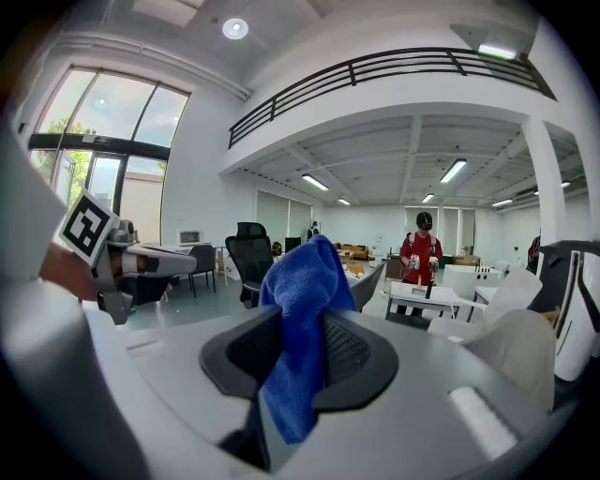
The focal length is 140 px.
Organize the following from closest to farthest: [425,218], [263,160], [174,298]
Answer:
[425,218]
[174,298]
[263,160]

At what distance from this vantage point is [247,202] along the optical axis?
3.640 meters

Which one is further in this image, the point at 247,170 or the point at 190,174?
the point at 247,170

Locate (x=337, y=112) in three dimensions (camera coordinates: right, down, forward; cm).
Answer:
(40.9, -142.9, 127.4)

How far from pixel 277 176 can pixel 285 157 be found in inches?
48.01

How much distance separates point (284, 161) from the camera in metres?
2.964

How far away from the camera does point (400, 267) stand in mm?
3059

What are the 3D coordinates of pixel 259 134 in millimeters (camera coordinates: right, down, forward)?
(-719, -1739, 2029)

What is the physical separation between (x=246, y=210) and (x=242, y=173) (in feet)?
3.215

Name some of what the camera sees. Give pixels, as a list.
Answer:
- blue cloth [306,280]

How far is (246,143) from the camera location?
2241 mm

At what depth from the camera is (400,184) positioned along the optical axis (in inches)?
139.33

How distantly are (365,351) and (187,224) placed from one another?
11.406ft

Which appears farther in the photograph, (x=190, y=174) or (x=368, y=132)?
(x=190, y=174)

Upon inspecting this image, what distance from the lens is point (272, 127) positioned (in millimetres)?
1852

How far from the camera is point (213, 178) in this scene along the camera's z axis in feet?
9.269

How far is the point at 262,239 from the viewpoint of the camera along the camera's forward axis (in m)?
1.462

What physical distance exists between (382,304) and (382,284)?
3.454ft
